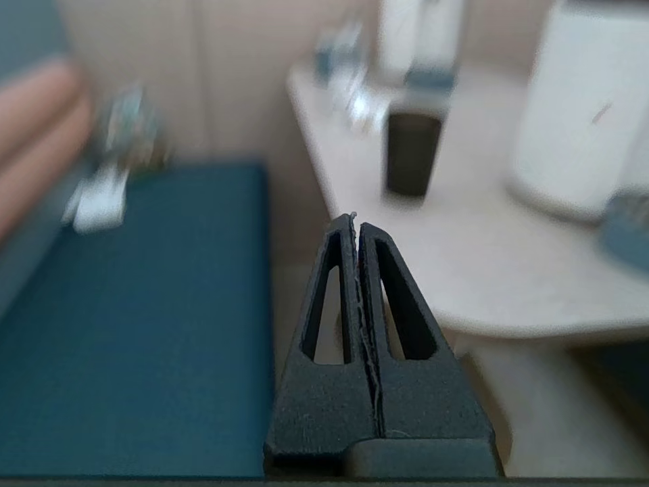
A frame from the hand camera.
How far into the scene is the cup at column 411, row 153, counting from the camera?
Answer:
564 mm.
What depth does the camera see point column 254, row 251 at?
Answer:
1012 mm.
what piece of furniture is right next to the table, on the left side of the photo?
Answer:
a blue padded bench seat
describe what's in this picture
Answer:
A black two-finger gripper points toward a blurry scene with a pale table holding a dark cup and white containers, beside a blue padded seat.
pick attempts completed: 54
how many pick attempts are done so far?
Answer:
54 pick attempts are completed.
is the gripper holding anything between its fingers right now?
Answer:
No, the fingers are closed with nothing between them.
